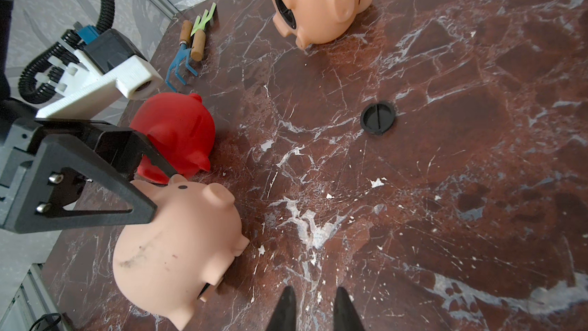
Question: Which way is the tan piggy bank at 177,253, left or right of the gripper jaws?
[A] left
[B] right
Answer: [A]

Question: Which way is the red piggy bank at 172,118, left or right of the gripper jaws?
[A] left
[B] right
Answer: [A]

Question: How far should I advance the hand so its fingertips are level with the red piggy bank at 172,118?
[A] 9.3 inches
[B] 17.1 inches
[C] 31.5 inches
[D] 57.9 inches
Answer: [A]

Question: How far back from the lens is the tan piggy bank at 177,253?
[A] 7.8 inches
[B] 5.2 inches
Answer: [A]

